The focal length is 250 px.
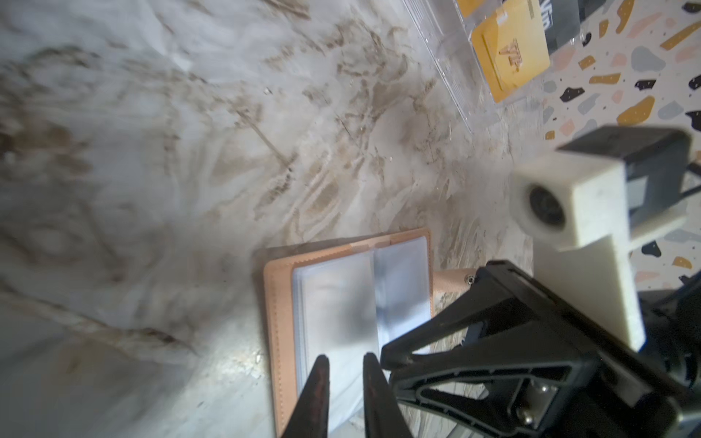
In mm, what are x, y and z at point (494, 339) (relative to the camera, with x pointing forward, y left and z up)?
(118, -71, -50)

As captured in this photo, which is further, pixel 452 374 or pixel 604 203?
pixel 452 374

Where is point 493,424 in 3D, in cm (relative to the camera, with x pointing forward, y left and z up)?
(12.4, -7.5, -9.3)

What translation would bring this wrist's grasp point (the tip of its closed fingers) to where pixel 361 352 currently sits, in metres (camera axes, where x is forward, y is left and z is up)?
(0.070, -0.010, -0.028)

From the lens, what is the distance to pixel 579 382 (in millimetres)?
105

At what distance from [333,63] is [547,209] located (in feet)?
0.439

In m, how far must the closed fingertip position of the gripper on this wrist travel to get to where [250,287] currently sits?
0.056

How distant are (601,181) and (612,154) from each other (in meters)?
0.013

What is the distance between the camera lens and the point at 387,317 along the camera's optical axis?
183 mm

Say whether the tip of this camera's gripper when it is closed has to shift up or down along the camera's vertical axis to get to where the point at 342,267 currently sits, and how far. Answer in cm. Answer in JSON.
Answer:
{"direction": "up", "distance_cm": 2.8}

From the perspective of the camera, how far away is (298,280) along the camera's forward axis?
133 mm

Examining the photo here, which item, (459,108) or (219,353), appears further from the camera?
(459,108)

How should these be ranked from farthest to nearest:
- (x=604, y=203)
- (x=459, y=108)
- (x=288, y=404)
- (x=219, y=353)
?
(x=459, y=108)
(x=288, y=404)
(x=219, y=353)
(x=604, y=203)

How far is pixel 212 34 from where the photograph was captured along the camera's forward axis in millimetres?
105

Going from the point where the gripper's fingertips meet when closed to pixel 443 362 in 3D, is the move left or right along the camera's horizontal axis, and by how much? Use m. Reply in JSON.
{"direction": "right", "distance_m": 0.046}

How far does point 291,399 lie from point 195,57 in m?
0.158

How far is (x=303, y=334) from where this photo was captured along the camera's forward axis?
0.135 meters

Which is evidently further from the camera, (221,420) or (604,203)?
(221,420)

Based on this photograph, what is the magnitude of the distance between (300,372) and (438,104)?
24.0 cm

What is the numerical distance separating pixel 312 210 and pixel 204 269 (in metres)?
0.060

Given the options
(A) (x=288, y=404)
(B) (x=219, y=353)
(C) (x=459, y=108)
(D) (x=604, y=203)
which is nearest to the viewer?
(D) (x=604, y=203)

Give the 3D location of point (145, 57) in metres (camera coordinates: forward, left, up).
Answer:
(0.090, 0.073, 0.058)

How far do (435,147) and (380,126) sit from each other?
81 millimetres

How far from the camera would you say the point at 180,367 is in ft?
0.325

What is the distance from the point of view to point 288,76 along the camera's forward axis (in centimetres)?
12.9

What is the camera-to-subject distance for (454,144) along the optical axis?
0.260 m

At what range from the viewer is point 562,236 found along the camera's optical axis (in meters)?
0.095
